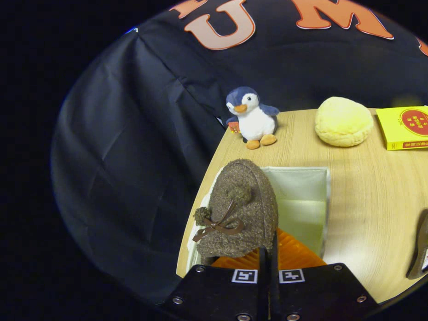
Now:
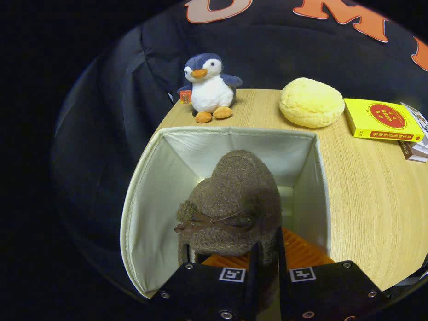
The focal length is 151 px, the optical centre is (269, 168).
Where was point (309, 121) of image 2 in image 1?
[342, 142]
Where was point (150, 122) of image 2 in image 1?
[205, 145]
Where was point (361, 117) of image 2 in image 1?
[393, 129]
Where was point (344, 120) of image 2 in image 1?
[378, 133]
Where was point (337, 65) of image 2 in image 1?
[362, 75]
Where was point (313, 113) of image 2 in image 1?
[343, 135]
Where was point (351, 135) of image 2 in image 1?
[385, 148]
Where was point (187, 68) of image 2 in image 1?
[228, 104]
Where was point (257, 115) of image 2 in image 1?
[298, 138]
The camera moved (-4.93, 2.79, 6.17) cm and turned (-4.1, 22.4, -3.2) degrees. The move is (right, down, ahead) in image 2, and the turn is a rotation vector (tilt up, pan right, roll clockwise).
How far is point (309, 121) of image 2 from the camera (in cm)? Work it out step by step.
In image 1: (342, 142)
Lens distortion: too large to triangulate
Depth ≈ 33.2 cm
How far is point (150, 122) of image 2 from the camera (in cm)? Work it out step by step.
In image 1: (205, 145)
Lens distortion: too large to triangulate
Depth ≈ 56.8 cm
